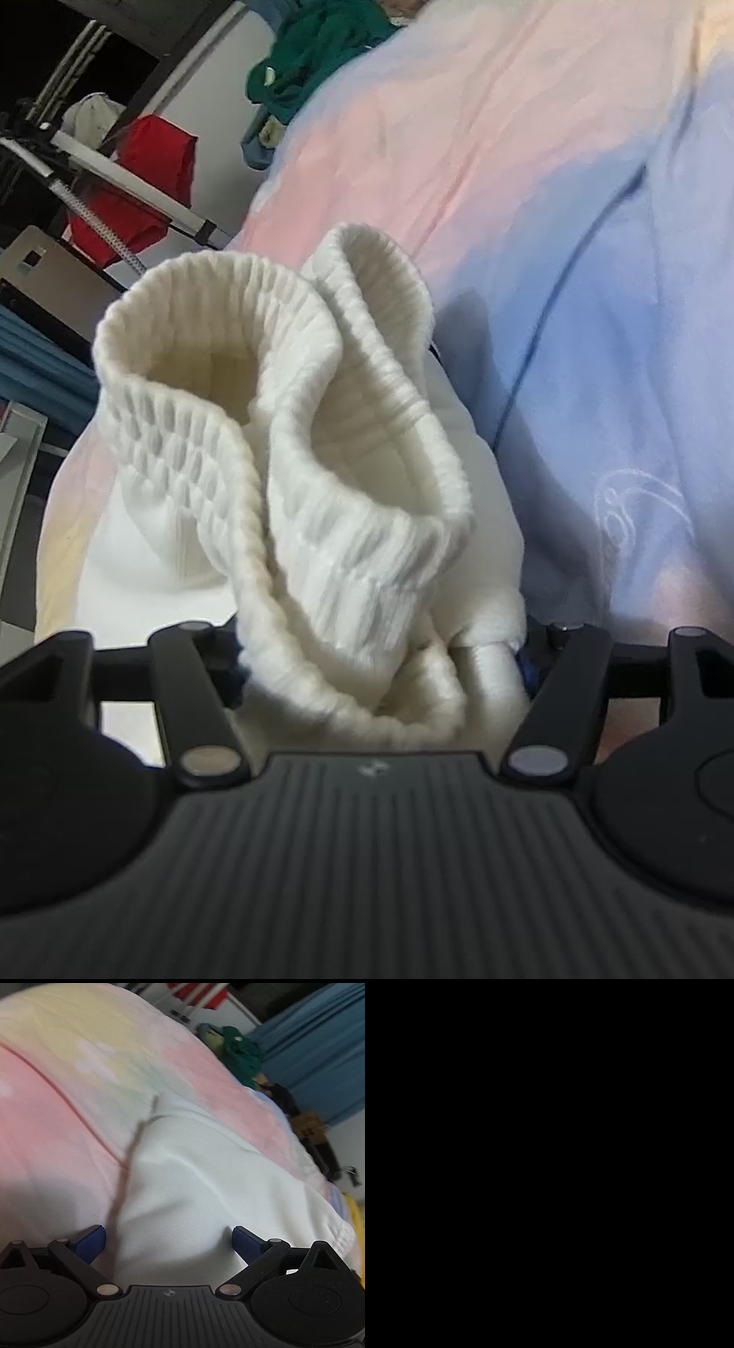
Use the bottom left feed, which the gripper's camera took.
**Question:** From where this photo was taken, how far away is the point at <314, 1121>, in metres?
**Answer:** roughly 1.692 metres

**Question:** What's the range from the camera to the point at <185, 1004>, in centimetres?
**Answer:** roughly 99.0 centimetres

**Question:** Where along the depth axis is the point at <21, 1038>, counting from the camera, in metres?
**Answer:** roughly 0.147 metres

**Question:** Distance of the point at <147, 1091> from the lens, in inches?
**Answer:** roughly 9.9 inches

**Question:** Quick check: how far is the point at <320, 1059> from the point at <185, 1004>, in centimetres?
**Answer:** roughly 135.9 centimetres

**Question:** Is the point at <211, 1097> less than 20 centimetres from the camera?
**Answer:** no

